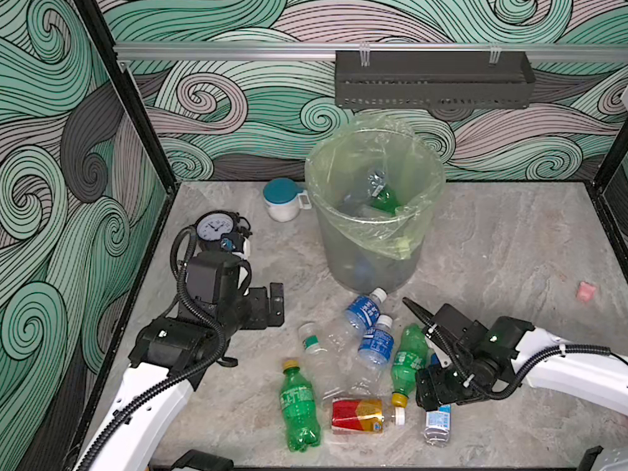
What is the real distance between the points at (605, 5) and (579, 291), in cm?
59.9
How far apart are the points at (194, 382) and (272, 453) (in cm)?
36.6
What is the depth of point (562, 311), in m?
0.995
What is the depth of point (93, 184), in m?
0.942
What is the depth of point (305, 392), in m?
0.823
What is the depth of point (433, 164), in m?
0.877
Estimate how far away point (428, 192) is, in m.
0.834
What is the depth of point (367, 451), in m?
0.808
